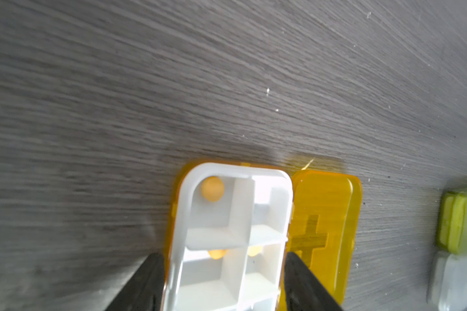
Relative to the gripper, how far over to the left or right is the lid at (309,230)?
Right: 2.4 in.

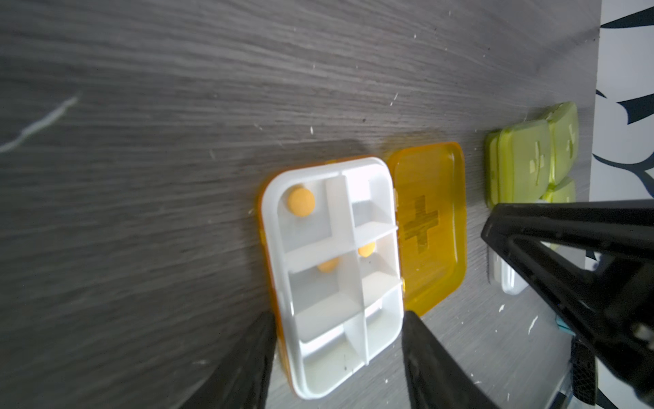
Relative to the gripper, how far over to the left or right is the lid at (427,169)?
Right: 2.4 in.

